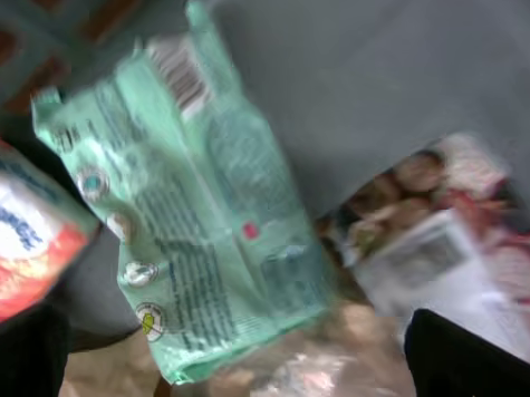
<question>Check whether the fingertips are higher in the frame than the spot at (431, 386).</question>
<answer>yes</answer>
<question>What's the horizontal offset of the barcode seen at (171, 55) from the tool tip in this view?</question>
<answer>left 2.2 cm</answer>
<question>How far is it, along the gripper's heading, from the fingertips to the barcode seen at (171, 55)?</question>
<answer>7.1 cm</answer>
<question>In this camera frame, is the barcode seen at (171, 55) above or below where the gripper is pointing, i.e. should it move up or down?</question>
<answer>up</answer>
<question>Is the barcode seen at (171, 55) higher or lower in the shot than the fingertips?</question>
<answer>higher</answer>
